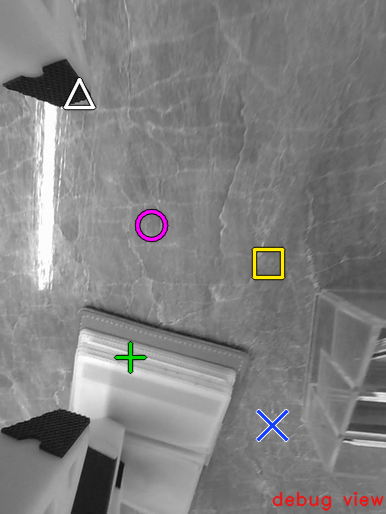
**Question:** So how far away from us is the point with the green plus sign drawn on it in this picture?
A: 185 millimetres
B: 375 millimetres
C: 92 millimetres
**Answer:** A

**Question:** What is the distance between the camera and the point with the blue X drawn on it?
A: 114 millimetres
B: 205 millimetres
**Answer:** B

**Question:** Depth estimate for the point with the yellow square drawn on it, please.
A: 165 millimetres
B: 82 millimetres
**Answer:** A

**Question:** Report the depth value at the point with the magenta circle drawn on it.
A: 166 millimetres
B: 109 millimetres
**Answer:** A

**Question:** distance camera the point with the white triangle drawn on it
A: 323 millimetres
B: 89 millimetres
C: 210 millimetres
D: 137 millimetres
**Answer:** B

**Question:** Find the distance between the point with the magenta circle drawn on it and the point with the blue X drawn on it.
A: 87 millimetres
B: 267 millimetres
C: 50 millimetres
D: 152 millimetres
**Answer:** D

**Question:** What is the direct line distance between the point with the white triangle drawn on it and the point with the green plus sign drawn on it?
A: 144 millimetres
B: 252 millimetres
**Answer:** A

